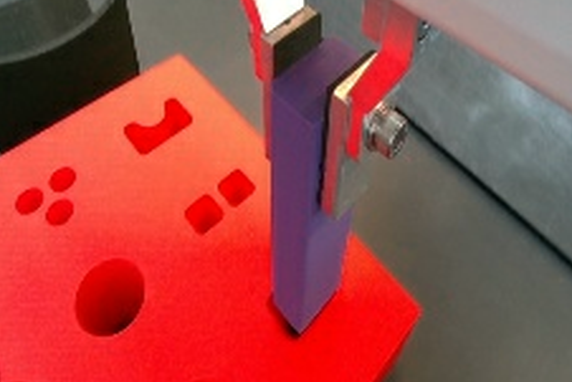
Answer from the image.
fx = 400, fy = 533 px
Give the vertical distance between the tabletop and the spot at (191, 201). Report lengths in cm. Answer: About 5.0 centimetres
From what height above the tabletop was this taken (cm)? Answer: About 23.6 centimetres
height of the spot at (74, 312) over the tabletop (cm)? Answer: About 5.1 centimetres
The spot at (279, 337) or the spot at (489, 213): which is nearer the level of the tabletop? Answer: The spot at (489, 213)
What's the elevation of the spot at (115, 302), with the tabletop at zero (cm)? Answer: About 2.5 centimetres
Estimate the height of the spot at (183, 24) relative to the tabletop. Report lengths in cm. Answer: About 0.0 centimetres
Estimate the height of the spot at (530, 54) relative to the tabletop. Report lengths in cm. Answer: About 20.1 centimetres
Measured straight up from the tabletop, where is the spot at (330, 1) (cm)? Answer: About 2.5 centimetres
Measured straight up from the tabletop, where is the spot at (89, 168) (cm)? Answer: About 5.0 centimetres
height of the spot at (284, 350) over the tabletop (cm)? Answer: About 5.0 centimetres
